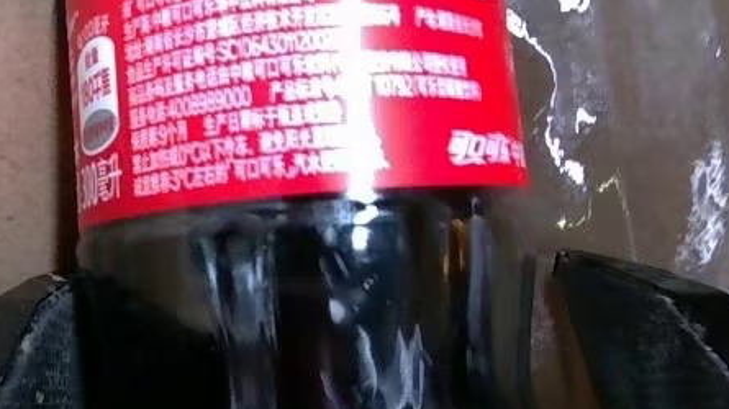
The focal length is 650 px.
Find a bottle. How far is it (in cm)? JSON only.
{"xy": [298, 136], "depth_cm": 7.3}
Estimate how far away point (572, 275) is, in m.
0.092
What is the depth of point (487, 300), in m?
0.079
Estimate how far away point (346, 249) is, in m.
0.069
